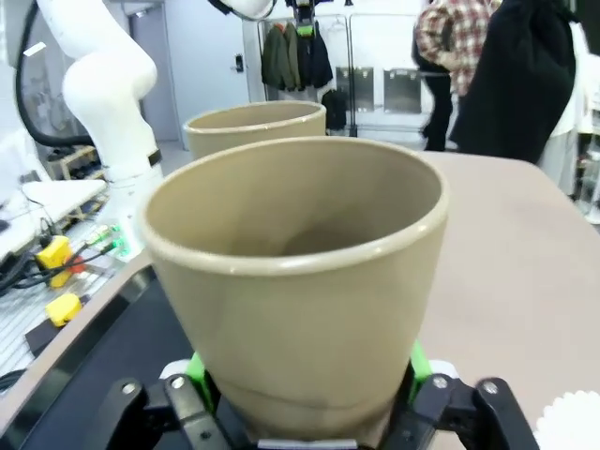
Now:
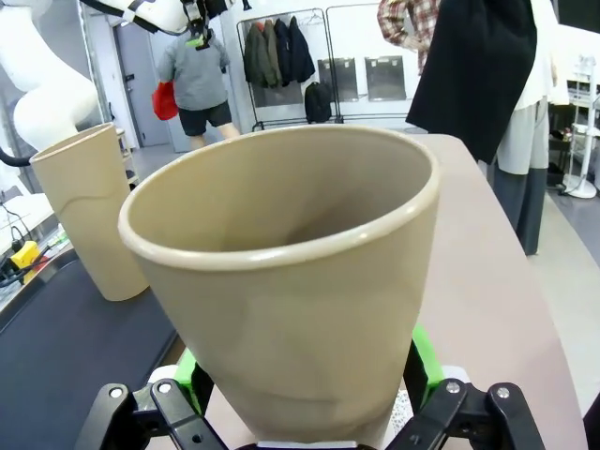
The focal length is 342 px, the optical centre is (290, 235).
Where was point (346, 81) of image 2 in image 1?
[363, 90]
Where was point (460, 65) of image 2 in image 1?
[505, 87]
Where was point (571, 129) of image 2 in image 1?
[586, 156]
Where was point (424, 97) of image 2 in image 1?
[466, 116]
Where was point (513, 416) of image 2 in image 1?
on the gripper
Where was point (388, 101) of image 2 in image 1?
[403, 114]
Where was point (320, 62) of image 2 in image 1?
[338, 69]
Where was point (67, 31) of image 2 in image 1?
hidden
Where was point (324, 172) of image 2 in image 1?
moved
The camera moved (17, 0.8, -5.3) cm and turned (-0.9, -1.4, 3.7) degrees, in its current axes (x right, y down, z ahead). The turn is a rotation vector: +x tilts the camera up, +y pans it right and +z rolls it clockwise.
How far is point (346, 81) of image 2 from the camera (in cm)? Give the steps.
In image 1: (363, 90)
Lens distortion: too large to triangulate
Estimated depth ≈ 366.8 cm
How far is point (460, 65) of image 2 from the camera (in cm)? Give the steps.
In image 1: (505, 87)
Lens distortion: too large to triangulate
Estimated depth ≈ 107.4 cm
